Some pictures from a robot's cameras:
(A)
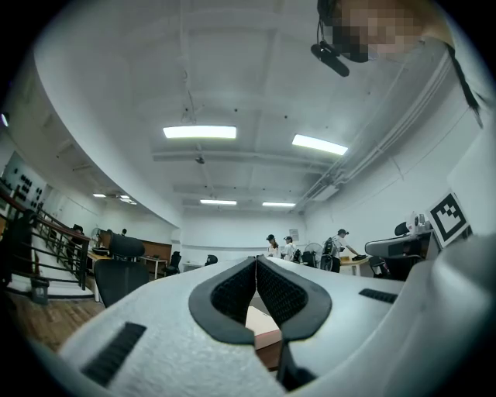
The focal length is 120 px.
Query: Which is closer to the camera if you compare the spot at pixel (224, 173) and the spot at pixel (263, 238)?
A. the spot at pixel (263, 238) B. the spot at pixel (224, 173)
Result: B
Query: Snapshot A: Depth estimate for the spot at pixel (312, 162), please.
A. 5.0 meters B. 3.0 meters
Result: B
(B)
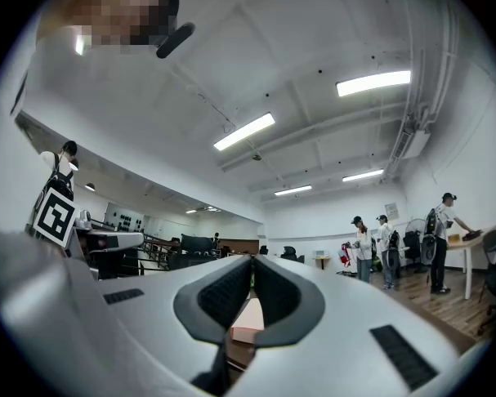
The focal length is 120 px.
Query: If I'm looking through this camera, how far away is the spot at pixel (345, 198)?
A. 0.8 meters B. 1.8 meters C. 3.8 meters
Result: C
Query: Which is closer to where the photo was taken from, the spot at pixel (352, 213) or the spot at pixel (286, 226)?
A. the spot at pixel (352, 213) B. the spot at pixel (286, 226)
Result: A
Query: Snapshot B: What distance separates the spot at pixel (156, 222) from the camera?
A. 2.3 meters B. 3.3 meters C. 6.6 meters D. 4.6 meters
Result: D
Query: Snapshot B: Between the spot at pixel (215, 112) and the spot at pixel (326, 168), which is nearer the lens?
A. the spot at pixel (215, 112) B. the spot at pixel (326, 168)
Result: A
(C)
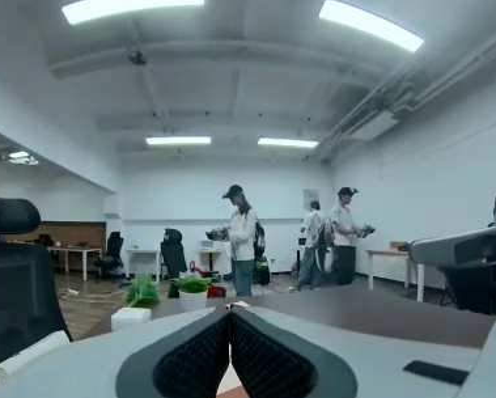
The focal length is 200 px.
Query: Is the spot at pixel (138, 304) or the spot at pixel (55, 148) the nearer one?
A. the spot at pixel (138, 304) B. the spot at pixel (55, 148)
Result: A
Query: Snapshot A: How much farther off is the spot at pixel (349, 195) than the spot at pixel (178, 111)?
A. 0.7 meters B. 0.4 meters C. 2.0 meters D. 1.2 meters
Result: D
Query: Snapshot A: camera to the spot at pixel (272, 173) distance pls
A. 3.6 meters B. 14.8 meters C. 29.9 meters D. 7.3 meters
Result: A
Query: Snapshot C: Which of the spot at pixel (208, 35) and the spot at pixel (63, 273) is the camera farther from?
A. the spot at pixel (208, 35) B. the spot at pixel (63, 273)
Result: B
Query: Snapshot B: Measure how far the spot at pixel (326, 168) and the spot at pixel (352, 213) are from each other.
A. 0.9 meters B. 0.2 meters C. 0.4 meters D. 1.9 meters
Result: D
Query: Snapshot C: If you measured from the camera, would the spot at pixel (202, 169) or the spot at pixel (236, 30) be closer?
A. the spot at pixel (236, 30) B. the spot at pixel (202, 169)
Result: A
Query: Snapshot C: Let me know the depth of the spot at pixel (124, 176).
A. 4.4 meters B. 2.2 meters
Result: A
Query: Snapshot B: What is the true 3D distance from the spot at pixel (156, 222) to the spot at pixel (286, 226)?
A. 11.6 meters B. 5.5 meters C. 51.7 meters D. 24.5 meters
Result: B
